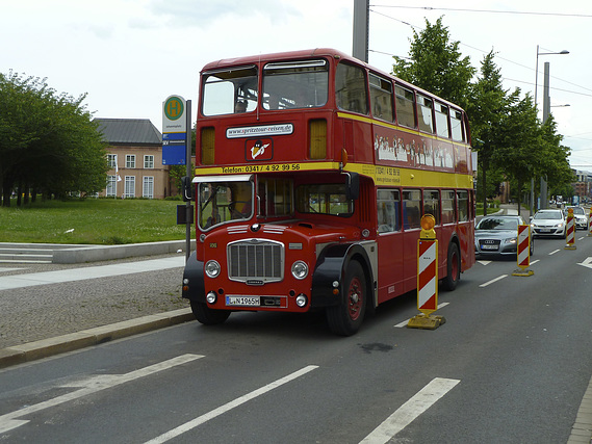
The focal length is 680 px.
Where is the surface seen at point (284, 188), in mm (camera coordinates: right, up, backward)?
(-168, 487, -9881)

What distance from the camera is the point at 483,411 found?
226 inches

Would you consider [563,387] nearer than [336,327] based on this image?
Yes

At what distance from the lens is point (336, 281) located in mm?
8480

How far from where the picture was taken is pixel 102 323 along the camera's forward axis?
9.15 metres

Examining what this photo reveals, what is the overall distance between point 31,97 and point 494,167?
2975 centimetres

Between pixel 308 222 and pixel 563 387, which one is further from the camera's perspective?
pixel 308 222

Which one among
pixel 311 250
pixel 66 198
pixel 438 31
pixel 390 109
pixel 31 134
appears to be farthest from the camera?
pixel 66 198

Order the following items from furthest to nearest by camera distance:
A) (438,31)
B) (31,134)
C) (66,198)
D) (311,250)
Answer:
(66,198) → (31,134) → (438,31) → (311,250)

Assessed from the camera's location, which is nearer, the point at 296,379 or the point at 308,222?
the point at 296,379

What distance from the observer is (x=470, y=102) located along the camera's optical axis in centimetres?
2869

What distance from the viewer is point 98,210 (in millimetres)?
42362

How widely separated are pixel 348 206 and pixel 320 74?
2010mm

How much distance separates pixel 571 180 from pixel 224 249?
56217 millimetres

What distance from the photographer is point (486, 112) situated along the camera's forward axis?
29.7 metres

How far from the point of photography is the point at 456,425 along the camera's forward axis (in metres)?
5.34

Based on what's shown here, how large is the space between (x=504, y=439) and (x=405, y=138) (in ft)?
23.8

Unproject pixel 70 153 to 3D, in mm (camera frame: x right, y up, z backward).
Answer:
(-15950, 4852, -47483)

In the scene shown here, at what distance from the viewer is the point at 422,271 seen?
9.74 meters

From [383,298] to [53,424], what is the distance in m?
6.02

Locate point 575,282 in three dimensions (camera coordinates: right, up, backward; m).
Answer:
(6.49, -1.40, -15.82)

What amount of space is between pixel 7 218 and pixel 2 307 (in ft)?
67.0

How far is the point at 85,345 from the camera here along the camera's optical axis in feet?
27.1
